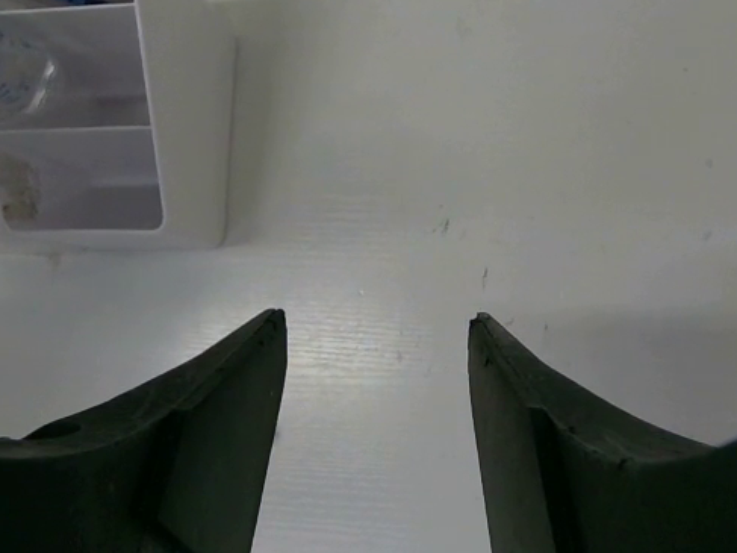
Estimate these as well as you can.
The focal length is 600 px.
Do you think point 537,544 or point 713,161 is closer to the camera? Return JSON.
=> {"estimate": "point 537,544"}
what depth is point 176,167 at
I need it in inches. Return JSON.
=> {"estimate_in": 11.9}
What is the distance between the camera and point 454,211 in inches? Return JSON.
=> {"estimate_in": 13.4}
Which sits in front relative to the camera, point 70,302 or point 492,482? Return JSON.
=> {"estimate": "point 492,482"}
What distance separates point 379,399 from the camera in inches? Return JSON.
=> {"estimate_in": 13.4}
